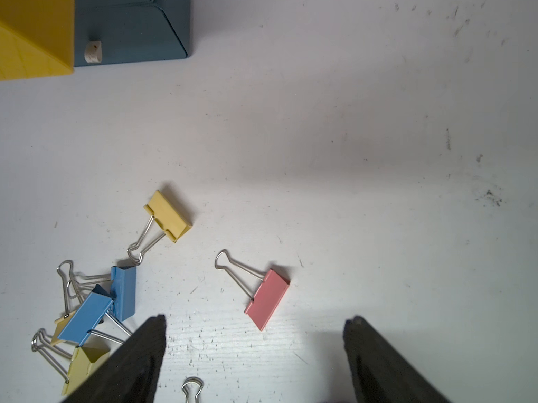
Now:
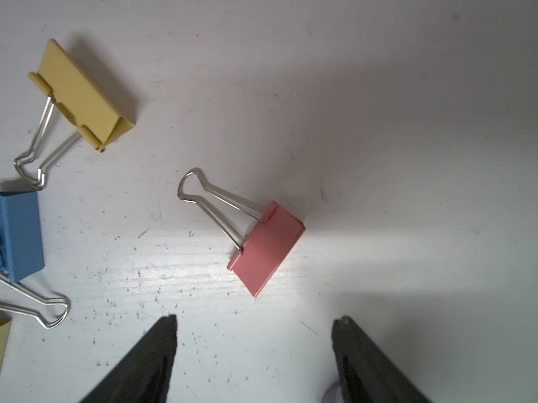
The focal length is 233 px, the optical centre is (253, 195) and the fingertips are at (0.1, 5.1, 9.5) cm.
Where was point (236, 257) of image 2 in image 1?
[249, 305]
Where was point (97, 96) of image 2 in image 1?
[176, 215]
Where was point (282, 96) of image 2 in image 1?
[272, 207]
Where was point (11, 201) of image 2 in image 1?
[126, 272]
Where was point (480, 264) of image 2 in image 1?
[416, 309]
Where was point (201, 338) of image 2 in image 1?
[228, 366]
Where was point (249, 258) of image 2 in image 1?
[257, 305]
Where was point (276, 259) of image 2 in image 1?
[273, 305]
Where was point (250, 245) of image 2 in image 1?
[257, 296]
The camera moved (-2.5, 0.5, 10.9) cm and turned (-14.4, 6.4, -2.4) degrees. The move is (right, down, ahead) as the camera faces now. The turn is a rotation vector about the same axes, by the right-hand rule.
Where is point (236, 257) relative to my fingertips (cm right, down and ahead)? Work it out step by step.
In image 1: (249, 305)
Lens distortion: small, but non-square pixels can throw off triangulation
Estimated depth: about 15.0 cm
Right of the camera: about -1.1 cm
Down from the camera: about 3.7 cm
From the fingertips = (right, down, depth) - fingertips = (-1.1, 3.7, 15.0) - (0.1, 5.1, 9.5) = (-1.2, -1.4, 5.5) cm
If I closed now, would that point be between the fingertips? no
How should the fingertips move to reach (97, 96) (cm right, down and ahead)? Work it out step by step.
In image 1: (176, 215)
Lens distortion: small, but non-square pixels can throw off triangulation
Estimated depth: about 12.5 cm
Right of the camera: about -8.4 cm
Down from the camera: about -5.0 cm
From the fingertips = (right, down, depth) - fingertips = (-8.4, -5.0, 12.5) - (0.1, 5.1, 9.5) = (-8.5, -10.1, 3.0) cm
If I closed now, would that point be between the fingertips? no
